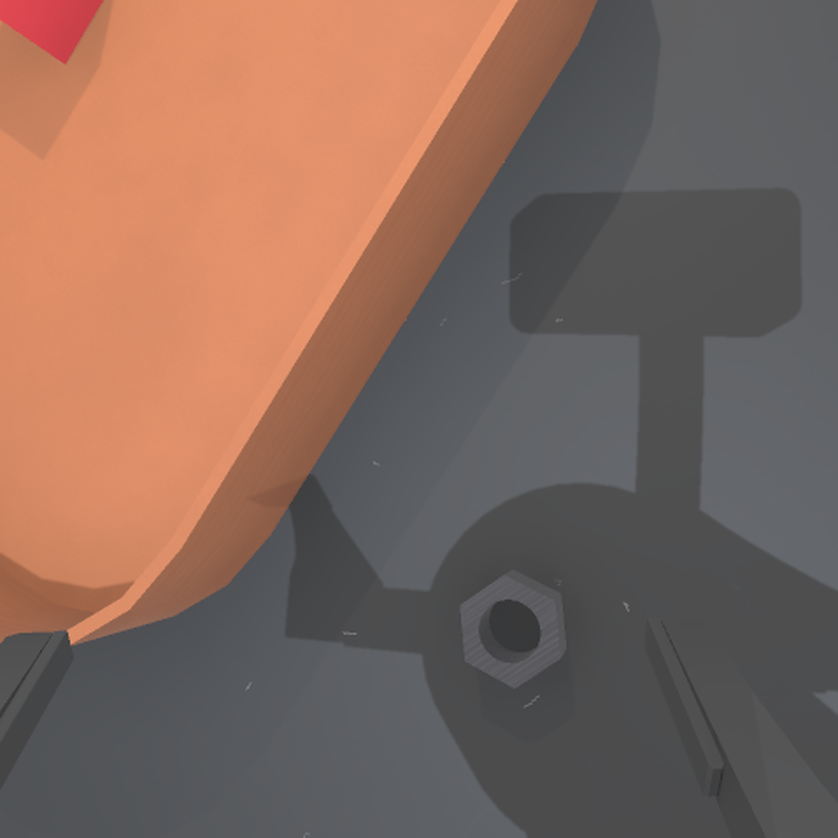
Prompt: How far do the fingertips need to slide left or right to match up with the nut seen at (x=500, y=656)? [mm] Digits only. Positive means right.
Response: +32

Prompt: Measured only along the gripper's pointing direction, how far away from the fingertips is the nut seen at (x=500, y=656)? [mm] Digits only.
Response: 67

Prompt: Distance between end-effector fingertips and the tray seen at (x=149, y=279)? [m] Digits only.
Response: 0.175

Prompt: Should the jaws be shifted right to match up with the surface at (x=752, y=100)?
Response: yep

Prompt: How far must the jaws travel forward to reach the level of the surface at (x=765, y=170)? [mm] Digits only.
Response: 118

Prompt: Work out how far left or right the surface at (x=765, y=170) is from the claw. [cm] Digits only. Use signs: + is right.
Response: +10.3

